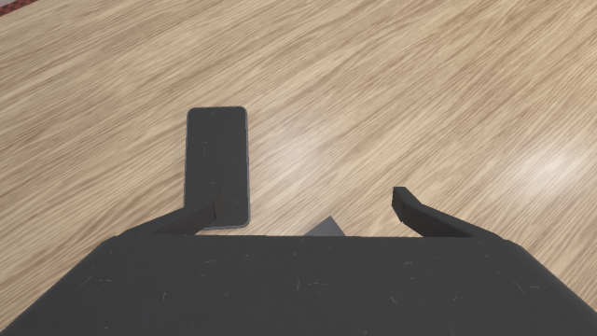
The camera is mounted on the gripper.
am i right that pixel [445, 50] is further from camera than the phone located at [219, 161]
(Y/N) Y.
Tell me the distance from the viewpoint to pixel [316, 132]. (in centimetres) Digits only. 39.9
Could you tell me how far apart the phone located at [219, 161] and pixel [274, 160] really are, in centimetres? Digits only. 6.7
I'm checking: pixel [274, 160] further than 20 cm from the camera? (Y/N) Y.
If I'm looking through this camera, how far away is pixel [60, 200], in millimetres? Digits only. 348
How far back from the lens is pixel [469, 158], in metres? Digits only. 0.403
